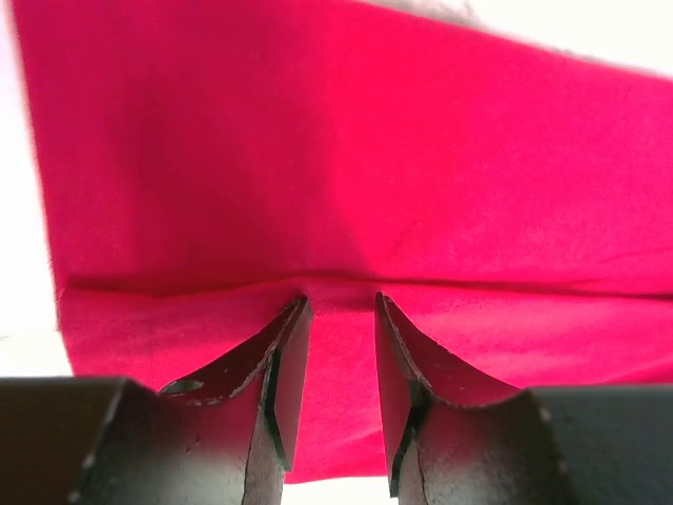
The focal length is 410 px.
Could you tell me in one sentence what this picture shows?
A two-fingered gripper is held over a piece of folded fabric lying on a pale surface.
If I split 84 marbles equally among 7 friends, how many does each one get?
Each friend gets 12 marbles.
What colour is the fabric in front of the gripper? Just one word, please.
Red
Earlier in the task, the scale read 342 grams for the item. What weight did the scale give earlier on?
The scale read 342 grams.
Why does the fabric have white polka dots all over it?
It has no polka dots; it's plain.
Find the distance between the red cloth @ (x=347, y=159) and the camera. [centimeters] Number only.
12.2
